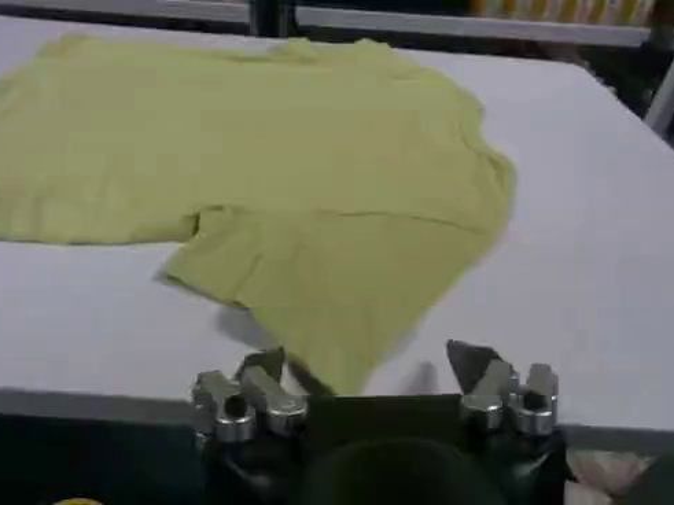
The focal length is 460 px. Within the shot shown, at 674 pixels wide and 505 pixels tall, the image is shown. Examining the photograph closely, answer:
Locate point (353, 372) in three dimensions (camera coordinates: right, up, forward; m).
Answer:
(0.009, -0.061, 0.232)

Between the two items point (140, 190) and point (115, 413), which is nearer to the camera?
point (115, 413)

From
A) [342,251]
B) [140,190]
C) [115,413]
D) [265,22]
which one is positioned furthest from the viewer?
[265,22]

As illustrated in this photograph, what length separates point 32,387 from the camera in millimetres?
222

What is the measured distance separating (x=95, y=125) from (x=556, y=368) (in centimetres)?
43.5

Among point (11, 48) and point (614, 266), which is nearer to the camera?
point (614, 266)

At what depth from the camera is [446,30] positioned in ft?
3.642

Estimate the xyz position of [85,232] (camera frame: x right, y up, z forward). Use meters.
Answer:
(-0.167, 0.013, 0.311)

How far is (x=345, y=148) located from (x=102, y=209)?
0.206m

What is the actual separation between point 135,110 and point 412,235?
317 millimetres

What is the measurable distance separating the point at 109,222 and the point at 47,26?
51.6 centimetres

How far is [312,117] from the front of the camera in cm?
47.1

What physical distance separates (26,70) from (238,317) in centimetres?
46.8

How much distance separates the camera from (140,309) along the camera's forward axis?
262mm

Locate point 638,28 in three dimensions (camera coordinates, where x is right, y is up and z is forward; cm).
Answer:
(76.0, 56.4, 110.5)

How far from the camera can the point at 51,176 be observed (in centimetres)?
36.3

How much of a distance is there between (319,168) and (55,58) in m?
0.401

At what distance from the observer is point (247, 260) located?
295mm

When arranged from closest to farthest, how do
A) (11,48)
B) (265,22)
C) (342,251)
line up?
(342,251) < (11,48) < (265,22)

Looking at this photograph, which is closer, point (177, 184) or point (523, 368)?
point (523, 368)

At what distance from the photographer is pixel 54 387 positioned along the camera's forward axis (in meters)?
0.222

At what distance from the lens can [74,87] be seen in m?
0.501

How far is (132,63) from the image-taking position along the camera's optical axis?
567 millimetres
